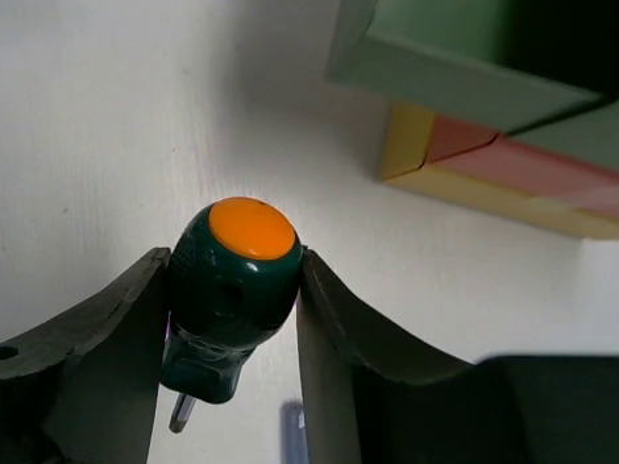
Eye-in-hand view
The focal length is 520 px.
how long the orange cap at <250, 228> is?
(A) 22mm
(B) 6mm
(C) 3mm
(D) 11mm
(A)

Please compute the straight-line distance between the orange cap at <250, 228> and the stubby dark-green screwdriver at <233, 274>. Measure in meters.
0.012m

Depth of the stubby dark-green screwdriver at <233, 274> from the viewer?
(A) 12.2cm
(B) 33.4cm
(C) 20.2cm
(A)

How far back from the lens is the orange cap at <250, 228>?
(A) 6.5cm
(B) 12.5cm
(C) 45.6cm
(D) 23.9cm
(B)

